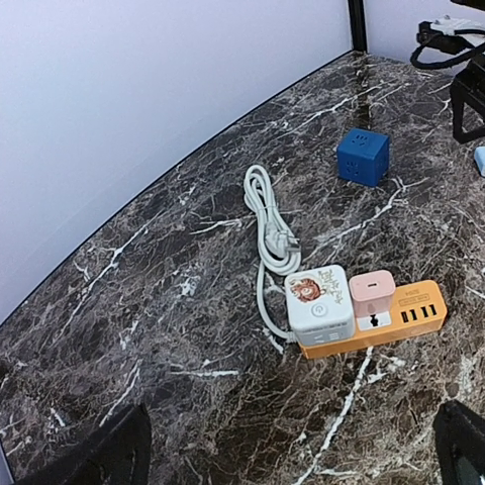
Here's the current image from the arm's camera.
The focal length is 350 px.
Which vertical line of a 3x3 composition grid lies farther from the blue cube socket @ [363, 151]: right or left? left
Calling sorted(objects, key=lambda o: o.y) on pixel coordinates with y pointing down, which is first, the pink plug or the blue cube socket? the blue cube socket
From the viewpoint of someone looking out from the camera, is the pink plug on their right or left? right
